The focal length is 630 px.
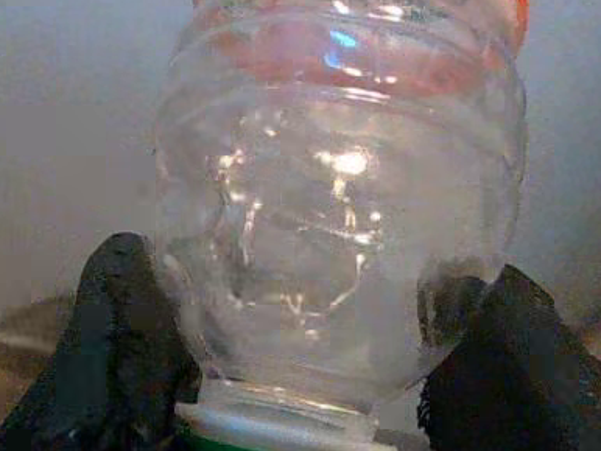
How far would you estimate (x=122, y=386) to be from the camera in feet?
0.205

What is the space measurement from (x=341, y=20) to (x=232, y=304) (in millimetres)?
37

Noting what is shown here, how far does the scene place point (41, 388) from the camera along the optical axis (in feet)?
0.206

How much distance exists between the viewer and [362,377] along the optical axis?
0.074m

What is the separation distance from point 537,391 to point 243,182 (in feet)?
0.128

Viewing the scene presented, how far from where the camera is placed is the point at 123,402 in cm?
6.1

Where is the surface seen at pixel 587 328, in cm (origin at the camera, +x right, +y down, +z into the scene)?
(22.7, 8.2, 51.5)

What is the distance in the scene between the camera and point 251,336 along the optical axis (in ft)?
0.234

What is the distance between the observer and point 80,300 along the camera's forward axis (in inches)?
2.92

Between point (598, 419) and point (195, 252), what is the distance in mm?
46

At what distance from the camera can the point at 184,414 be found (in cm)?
7.1

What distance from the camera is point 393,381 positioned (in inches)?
2.96

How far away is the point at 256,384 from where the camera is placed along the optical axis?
0.072 m

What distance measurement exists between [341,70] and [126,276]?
3.7cm

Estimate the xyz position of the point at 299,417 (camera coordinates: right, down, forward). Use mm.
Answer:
(0, 22, 73)

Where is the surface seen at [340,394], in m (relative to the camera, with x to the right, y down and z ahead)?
(0.004, 0.019, 0.073)

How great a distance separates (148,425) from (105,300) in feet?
0.057

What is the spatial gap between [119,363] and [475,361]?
0.041m
